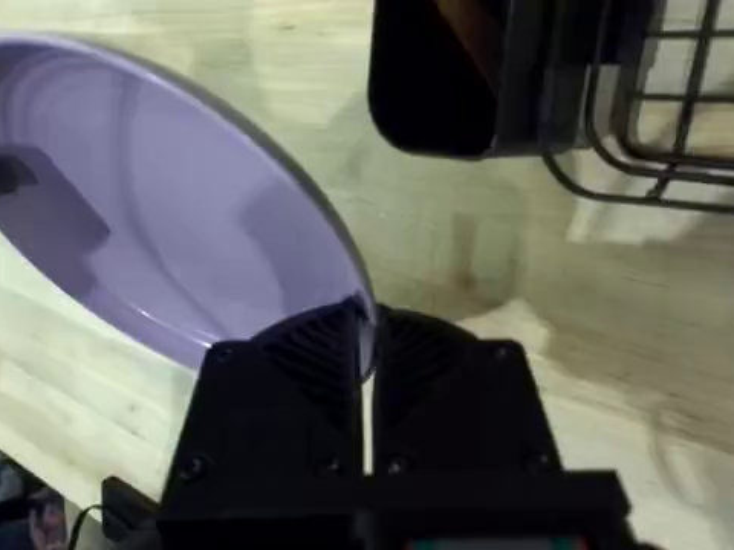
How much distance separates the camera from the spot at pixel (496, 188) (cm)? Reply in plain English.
The spot at pixel (496, 188) has a depth from the camera of 32.1 cm.

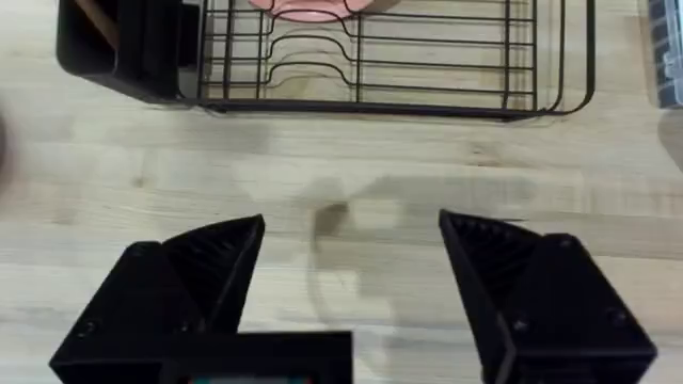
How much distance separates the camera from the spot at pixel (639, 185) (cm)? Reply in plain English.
The spot at pixel (639, 185) has a depth from the camera of 43.5 cm.

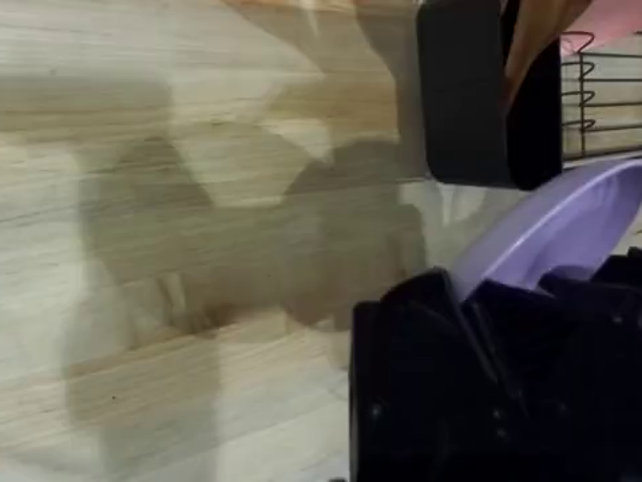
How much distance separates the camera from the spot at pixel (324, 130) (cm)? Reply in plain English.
The spot at pixel (324, 130) has a depth from the camera of 38.7 cm.

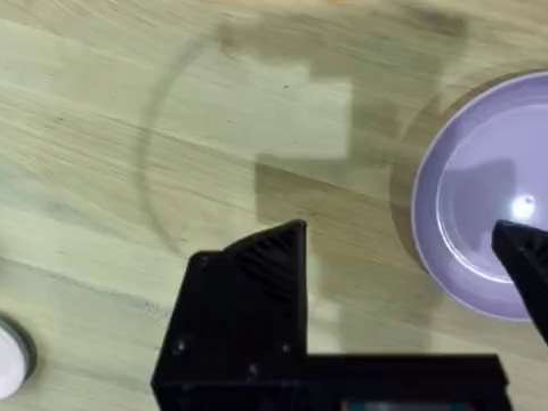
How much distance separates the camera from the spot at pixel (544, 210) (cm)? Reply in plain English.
The spot at pixel (544, 210) has a depth from the camera of 29.2 cm.

